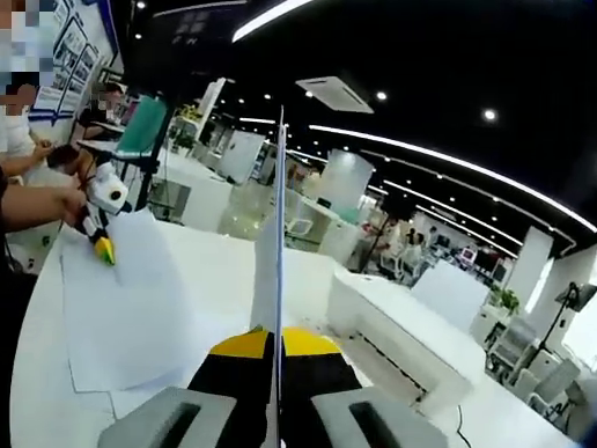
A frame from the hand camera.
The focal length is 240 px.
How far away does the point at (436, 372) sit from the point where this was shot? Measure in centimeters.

It's about 32.6 cm away.

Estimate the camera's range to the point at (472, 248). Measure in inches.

The camera is 185.4 in from the point at (472, 248).

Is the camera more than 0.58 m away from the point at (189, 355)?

no

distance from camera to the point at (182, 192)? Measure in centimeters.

Somewhere near 212.8 cm.

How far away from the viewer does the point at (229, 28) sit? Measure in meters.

Roughly 0.625 m from the viewpoint.

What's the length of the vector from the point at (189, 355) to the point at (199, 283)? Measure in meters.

Just about 0.230 m.

